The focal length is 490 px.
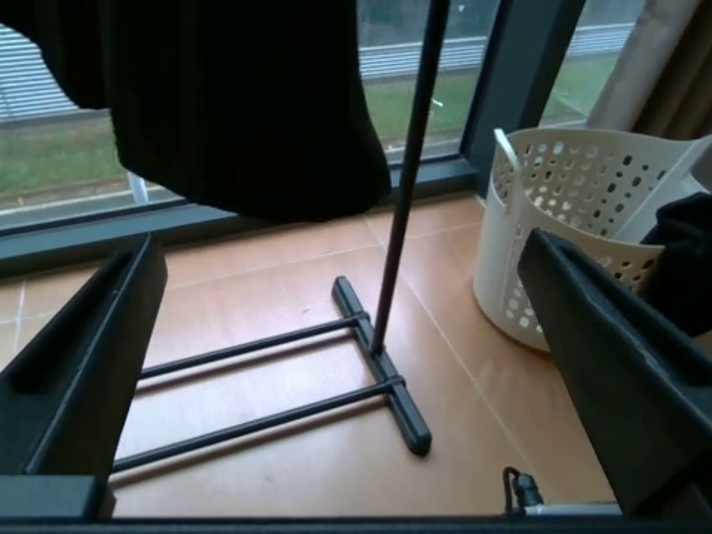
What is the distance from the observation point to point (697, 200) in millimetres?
851

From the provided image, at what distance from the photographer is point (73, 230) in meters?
1.085

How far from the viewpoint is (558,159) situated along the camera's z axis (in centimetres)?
110.2

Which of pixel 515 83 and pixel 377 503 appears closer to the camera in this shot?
pixel 377 503

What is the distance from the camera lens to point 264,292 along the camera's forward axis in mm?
1079

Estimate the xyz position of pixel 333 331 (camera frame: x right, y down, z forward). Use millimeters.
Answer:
(-50, 134, 1014)

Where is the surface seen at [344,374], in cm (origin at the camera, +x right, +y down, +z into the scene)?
(-2.4, 20.8, 93.9)

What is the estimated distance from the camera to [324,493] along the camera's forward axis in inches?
30.33

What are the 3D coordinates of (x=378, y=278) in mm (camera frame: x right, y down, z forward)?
(51, 25, 1152)

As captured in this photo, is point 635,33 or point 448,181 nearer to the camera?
point 635,33

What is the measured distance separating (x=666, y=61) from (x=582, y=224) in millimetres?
371

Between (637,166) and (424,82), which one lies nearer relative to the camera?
(424,82)

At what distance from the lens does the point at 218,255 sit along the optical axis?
115.7 centimetres

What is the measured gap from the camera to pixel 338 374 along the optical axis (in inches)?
36.92

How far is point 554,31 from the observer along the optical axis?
107.3 centimetres

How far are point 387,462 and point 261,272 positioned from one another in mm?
521

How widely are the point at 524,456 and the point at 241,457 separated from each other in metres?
0.486

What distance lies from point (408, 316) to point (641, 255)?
0.449 m

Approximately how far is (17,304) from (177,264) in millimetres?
355

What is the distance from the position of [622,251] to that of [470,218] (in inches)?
22.84

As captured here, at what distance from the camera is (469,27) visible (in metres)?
1.189

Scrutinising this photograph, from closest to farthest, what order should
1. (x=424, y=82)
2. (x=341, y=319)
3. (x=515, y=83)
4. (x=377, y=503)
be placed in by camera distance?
(x=424, y=82) < (x=377, y=503) < (x=341, y=319) < (x=515, y=83)

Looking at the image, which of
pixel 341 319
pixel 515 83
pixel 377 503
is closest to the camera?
pixel 377 503
